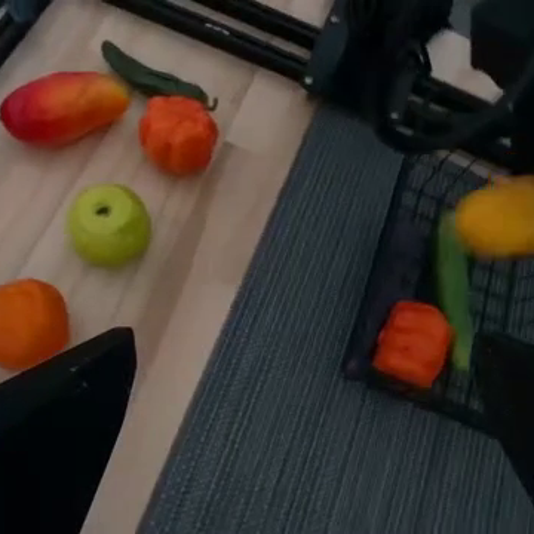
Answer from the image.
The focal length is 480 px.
Prompt: If the green cucumber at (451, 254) were dragged vertically to the bottom of the photo, would the bottom-right quarter contain it?
1) yes
2) no
Response: 1

Prompt: Judging by the camera image, is 'the gripper is not to the right of the green cucumber' true or false?
1) true
2) false
Response: 1

Prompt: Scanning this photo from bottom to top, which of the green cucumber or the orange-red pepper at (416, 335) do you reach last?
1) the green cucumber
2) the orange-red pepper
Response: 1

